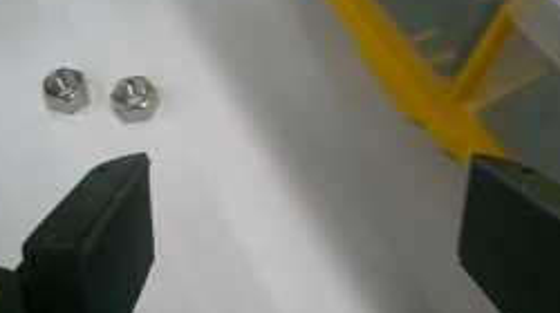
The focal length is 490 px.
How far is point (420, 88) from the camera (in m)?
0.237
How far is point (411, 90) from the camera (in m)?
0.243
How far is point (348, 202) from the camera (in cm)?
23.6
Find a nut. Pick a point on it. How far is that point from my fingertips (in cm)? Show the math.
Where the fingertips would meet: at (299, 193), depth ~ 11.2 cm
Nut: at (66, 90), depth ~ 26.2 cm
Ahead = object depth - fingertip depth = 26.2 - 11.2 = 15.0 cm
Right of the fingertips ~ -11.4 cm
Down from the fingertips ~ -4.7 cm
Straight-line distance = sqrt(ahead**2 + right**2 + down**2) = sqrt(15.0**2 + (-11.4)**2 + (-4.7)**2) = 19.4 cm
